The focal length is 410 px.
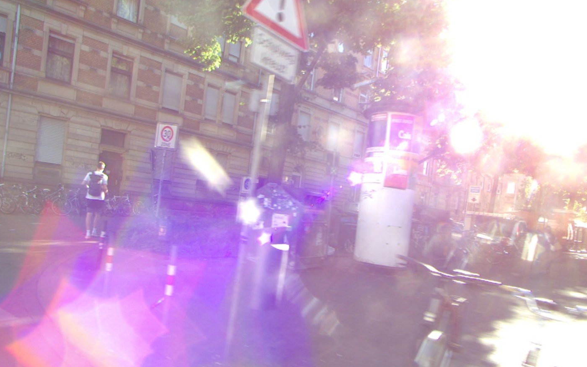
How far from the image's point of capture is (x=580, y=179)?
33.7 m

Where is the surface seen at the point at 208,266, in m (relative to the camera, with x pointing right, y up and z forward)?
(-1.78, -1.68, 8.55)

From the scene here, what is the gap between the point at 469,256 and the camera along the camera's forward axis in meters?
14.0

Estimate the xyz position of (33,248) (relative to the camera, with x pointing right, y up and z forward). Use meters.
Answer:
(-5.43, -1.31, 8.56)

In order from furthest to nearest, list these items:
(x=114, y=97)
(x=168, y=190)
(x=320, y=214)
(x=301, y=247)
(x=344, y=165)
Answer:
(x=344, y=165)
(x=168, y=190)
(x=114, y=97)
(x=320, y=214)
(x=301, y=247)

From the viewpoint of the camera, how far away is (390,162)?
32.6 feet

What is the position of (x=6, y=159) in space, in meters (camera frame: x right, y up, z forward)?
(-12.38, 0.96, 17.99)

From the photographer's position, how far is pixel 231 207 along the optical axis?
25.8 metres

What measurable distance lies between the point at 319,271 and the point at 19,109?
16.2 metres

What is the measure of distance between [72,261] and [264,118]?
5.91m

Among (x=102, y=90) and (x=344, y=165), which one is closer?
(x=102, y=90)

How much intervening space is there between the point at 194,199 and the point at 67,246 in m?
14.9

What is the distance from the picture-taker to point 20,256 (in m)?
7.67

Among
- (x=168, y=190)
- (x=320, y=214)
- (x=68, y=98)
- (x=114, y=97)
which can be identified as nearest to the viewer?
(x=320, y=214)

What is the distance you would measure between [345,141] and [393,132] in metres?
23.1

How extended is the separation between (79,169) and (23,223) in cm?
816

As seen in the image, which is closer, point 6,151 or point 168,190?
point 6,151

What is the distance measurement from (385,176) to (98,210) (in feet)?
24.7

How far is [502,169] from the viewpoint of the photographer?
25.1 meters

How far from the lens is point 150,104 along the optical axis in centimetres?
2221

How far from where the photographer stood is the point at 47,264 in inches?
286

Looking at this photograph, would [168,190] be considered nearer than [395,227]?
No

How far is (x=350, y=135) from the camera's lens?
3345cm
